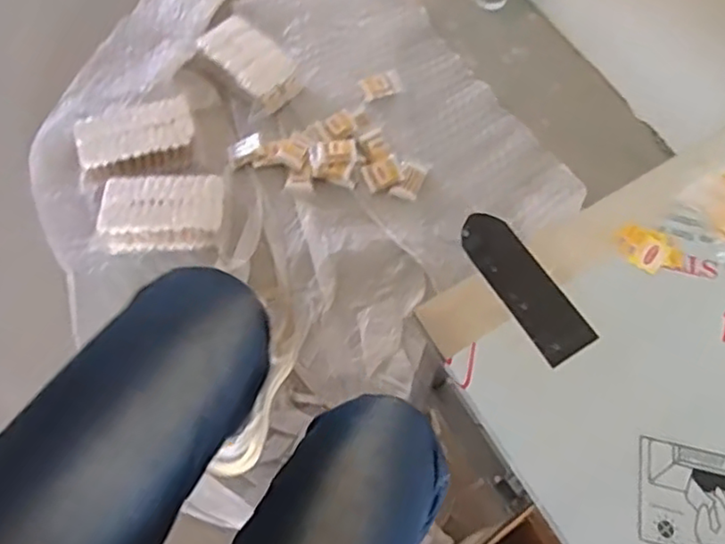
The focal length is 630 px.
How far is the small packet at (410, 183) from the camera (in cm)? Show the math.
Endpoints: (416, 163), (401, 199)
Actual span ≈ 7.7 cm
Span in the image = sqrt((416 - 401)^2 + (199 - 163)^2) = 39 px
Distance = focal length * actual span / span in the image = 630 * 7.7 / 39 = 124.4 cm
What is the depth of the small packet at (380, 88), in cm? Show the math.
Endpoints: (361, 91), (399, 79)
Actual span ≈ 8.5 cm
Span in the image = sqrt((399 - 361)^2 + (91 - 79)^2) = 40 px
Distance = focal length * actual span / span in the image = 630 * 8.5 / 40 = 133.9 cm
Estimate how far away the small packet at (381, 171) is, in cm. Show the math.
Endpoints: (364, 181), (400, 166)
Actual span ≈ 7.6 cm
Span in the image = sqrt((400 - 364)^2 + (181 - 166)^2) = 39 px
Distance = focal length * actual span / span in the image = 630 * 7.6 / 39 = 122.8 cm
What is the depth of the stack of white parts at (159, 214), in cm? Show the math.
Endpoints: (97, 215), (223, 212)
Actual span ≈ 22.4 cm
Span in the image = sqrt((223 - 97)^2 + (215 - 212)^2) = 126 px
Distance = focal length * actual span / span in the image = 630 * 22.4 / 126 = 112.0 cm
